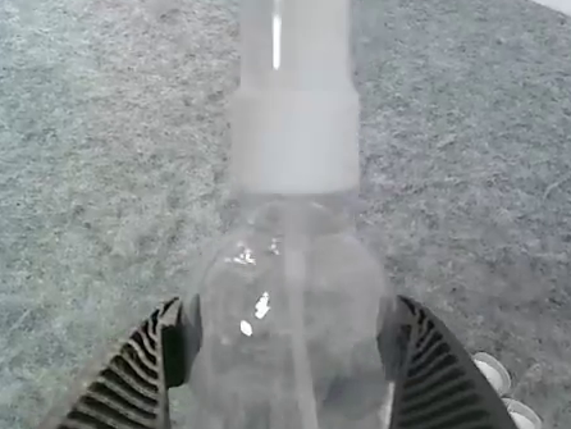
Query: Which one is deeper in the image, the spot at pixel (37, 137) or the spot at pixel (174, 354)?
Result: Farther: the spot at pixel (37, 137)
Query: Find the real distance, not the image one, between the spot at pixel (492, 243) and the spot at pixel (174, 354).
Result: It's about 19.4 centimetres.
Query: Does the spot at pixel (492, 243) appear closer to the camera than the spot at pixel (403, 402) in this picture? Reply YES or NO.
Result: NO
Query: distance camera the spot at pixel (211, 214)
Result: 27.3 centimetres.
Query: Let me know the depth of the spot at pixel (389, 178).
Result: Roughly 29.1 centimetres.
